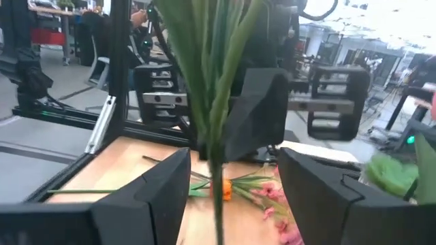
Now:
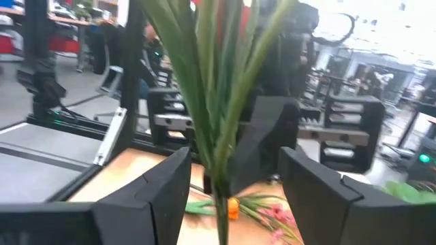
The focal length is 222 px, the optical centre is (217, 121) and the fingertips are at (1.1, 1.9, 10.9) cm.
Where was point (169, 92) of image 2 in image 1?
[157, 68]
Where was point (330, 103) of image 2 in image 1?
[317, 76]
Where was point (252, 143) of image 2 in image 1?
[244, 112]
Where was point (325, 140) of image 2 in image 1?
[313, 111]
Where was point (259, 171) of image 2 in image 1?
[251, 139]
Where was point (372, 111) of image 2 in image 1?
[358, 80]
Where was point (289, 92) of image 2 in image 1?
[277, 66]
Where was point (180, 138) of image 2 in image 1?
[170, 116]
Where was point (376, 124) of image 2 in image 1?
[361, 93]
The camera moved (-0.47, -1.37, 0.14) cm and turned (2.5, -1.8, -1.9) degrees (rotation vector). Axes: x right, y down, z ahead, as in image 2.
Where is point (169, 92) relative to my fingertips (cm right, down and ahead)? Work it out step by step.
Same point in image 1: (157, 68)
Lens distortion: small
Corrected for the turn = (157, 68) rotated by (-2.5, 1.8, 1.9) degrees = (167, 77)
Shift in y = 77 - 92 = -15 px
Pixels from centre = 77 - 121 = -44 px
Depth = (focal length · move down - pixels from centre · move ahead) / shift = (222 · (-1.37) - (-44) · 0.14) / (-15) = (-304.14 - (-6.16)) / (-15) = -297.98 / (-15) = 19.9 cm
Right of the camera = (x - centre x) · depth / focal length = (169 - 217) · 19.9 / 222 = -4.3 cm
Down from the camera = (y - centre y) · depth / focal length = (92 - 121) · 19.9 / 222 = -2.6 cm
From the fingertips = (right, down, depth) - fingertips = (-4.3, -2.6, 19.9) - (1.1, 1.9, 10.9) = (-5.4, -4.5, 9.0) cm
Between the fingers? no
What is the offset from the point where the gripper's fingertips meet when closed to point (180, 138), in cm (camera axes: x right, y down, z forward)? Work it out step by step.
Same point in image 1: (170, 116)
Lens distortion: small
Corrected for the turn = (170, 116) rotated by (-2.5, 1.8, 1.9) degrees = (177, 124)
Shift in y = 124 - 138 = -14 px
Pixels from centre = 124 - 121 = 3 px
Depth = (focal length · move down - pixels from centre · move ahead) / shift = (222 · (-1.37) - 3 · 0.14) / (-14) = (-304.14 - 0.42) / (-14) = -304.56 / (-14) = 21.8 cm
Right of the camera = (x - centre x) · depth / focal length = (180 - 217) · 21.8 / 222 = -3.6 cm
Down from the camera = (y - centre y) · depth / focal length = (138 - 121) · 21.8 / 222 = 1.7 cm
From the fingertips = (right, down, depth) - fingertips = (-3.6, 1.7, 21.8) - (1.1, 1.9, 10.9) = (-4.7, -0.2, 10.9) cm
Between the fingers? no
